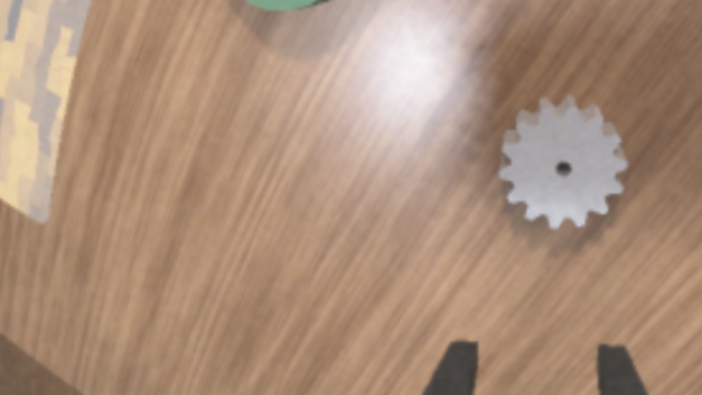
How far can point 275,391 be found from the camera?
0.323 meters

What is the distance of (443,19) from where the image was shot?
0.232m

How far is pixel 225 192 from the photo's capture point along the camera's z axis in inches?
11.26

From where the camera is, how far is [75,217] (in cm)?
31.9

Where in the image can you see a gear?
(555, 146)

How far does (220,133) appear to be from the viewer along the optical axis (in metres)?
0.276

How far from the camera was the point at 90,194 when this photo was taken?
310mm
